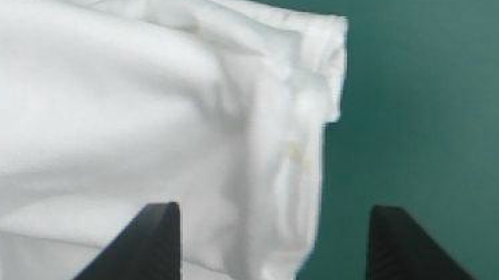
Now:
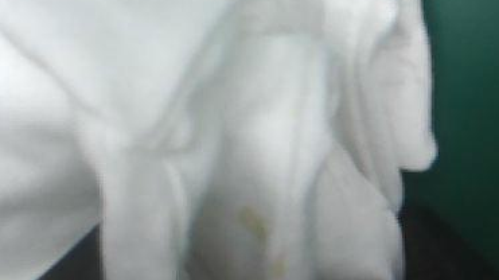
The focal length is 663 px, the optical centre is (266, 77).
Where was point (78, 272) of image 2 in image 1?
on the gripper
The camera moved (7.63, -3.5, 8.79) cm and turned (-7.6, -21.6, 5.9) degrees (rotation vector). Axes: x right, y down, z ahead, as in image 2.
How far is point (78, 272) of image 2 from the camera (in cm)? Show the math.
Same point in image 1: it moves with the camera, so can't triangulate
Depth by eye ≈ 9.2 cm
